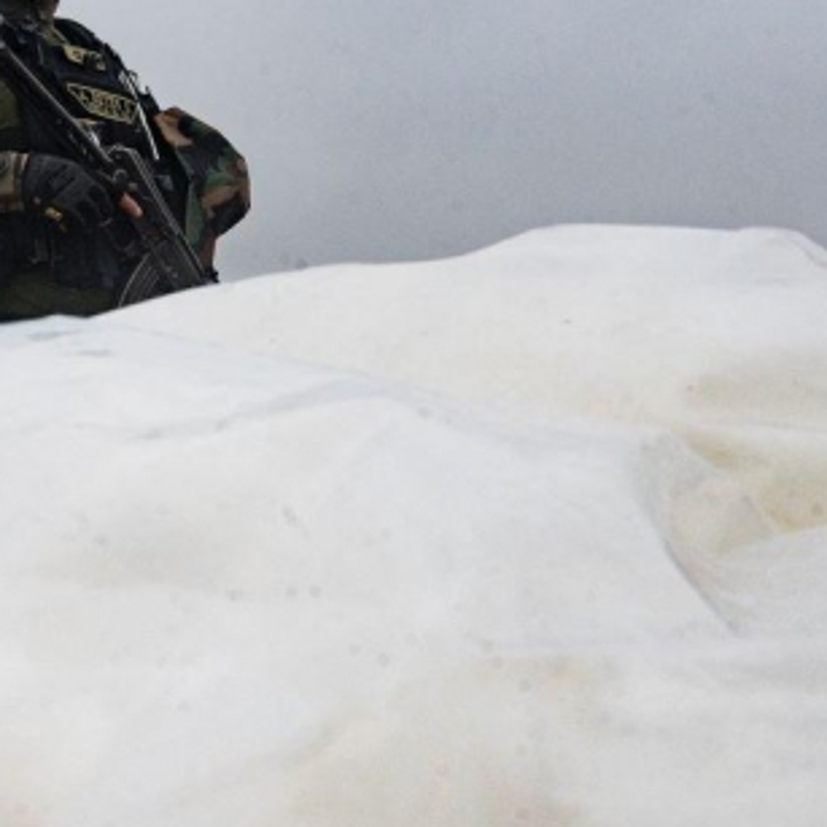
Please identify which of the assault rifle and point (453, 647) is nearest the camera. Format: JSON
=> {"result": "point (453, 647)"}
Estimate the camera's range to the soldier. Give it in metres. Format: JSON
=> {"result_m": 3.60}
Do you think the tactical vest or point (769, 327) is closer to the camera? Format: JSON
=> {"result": "point (769, 327)"}
